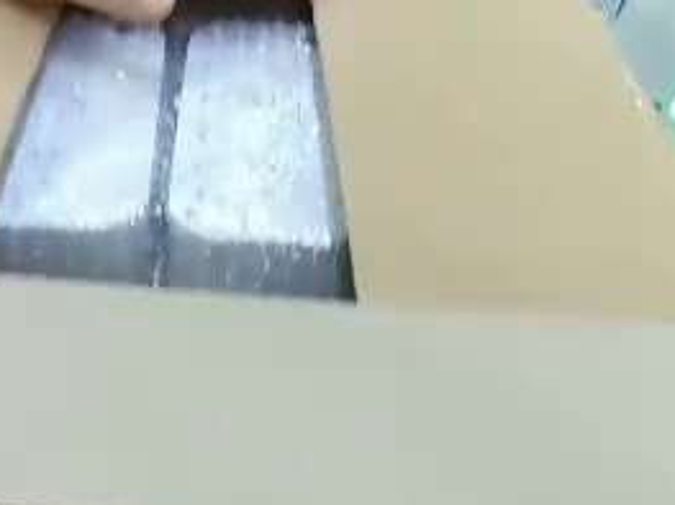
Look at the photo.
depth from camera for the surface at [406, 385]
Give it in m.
Estimated at 0.19 metres.
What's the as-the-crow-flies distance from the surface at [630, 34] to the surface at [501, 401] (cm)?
About 68 centimetres.
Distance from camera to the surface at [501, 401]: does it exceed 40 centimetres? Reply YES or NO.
NO
